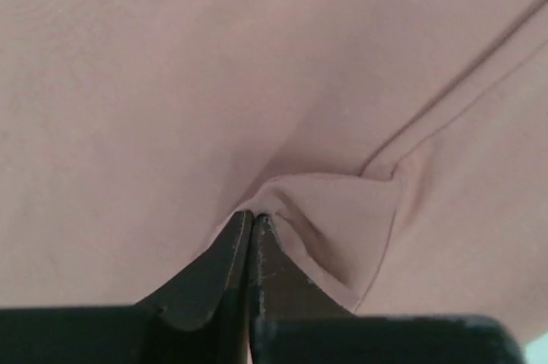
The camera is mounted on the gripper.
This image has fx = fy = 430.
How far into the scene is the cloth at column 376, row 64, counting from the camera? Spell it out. Seven inches
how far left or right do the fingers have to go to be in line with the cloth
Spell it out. Right two inches
